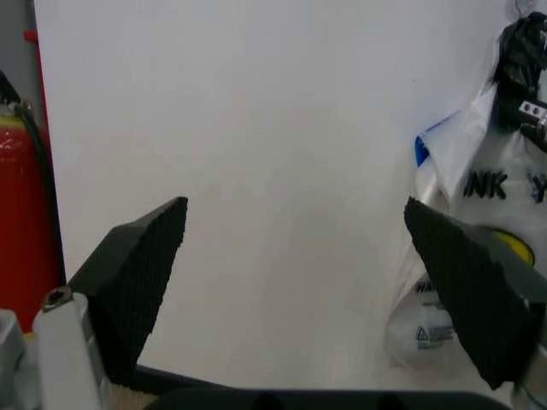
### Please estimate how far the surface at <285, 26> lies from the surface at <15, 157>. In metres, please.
0.540 m

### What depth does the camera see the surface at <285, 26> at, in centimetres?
43.6 cm

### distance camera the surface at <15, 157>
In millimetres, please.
526 mm

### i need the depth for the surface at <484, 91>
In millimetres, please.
396 mm

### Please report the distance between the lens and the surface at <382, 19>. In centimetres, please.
41.7 cm

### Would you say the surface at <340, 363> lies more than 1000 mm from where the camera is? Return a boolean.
false

